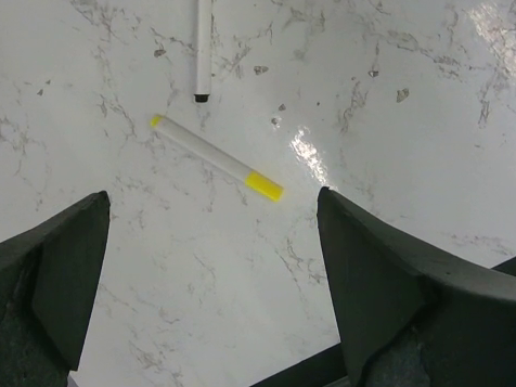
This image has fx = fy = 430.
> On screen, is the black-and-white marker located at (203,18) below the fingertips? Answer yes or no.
no
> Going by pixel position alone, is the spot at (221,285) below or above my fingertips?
below
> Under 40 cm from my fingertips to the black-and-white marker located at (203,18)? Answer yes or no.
yes
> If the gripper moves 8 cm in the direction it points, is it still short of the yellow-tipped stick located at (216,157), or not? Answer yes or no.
yes
